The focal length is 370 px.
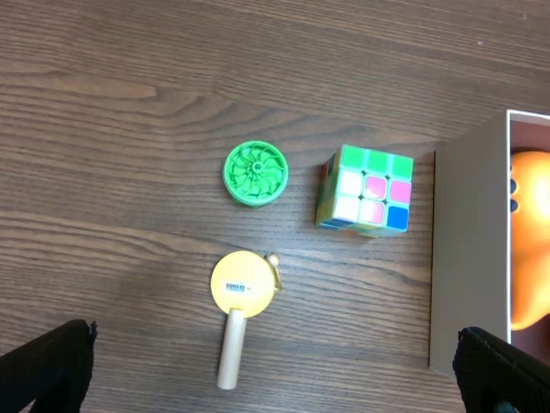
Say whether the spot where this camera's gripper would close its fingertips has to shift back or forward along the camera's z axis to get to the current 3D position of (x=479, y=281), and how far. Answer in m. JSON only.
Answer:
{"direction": "forward", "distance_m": 0.160}

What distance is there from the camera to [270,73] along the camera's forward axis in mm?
335

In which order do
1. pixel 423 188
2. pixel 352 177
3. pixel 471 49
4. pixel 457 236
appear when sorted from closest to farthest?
1. pixel 352 177
2. pixel 457 236
3. pixel 423 188
4. pixel 471 49

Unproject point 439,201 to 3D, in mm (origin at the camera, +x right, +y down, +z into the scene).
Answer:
(146, -5, 328)

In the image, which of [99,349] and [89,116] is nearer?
[99,349]

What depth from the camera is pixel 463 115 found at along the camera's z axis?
0.353m

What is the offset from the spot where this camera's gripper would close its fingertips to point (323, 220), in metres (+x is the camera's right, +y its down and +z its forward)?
(0.038, -0.023, 0.191)

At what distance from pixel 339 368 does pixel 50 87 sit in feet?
1.086

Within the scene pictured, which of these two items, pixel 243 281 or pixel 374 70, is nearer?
pixel 243 281

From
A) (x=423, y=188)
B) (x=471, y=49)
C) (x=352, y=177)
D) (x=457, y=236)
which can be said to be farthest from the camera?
(x=471, y=49)

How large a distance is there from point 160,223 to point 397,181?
0.186m

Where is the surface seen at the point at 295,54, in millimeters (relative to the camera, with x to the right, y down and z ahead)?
(18, -139, 341)

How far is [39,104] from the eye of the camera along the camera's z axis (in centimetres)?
30.4

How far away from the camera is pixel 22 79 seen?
306 millimetres

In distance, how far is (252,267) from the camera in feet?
0.931

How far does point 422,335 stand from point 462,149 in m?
0.159

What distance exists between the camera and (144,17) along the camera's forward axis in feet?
1.078

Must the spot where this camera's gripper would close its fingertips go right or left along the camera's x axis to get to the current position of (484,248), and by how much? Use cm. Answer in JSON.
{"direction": "right", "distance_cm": 14.6}

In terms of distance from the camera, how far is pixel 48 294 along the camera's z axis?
281mm

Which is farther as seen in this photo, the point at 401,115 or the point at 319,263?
the point at 401,115

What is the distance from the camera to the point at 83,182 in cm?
29.8

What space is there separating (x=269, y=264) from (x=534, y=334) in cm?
24.3

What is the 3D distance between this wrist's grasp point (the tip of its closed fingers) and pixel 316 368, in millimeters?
226

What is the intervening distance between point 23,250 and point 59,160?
75 mm

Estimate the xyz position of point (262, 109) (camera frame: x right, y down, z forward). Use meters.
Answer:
(-0.011, -0.085, 0.328)

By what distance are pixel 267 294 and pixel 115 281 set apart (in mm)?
119

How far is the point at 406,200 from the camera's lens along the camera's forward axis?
0.886 ft
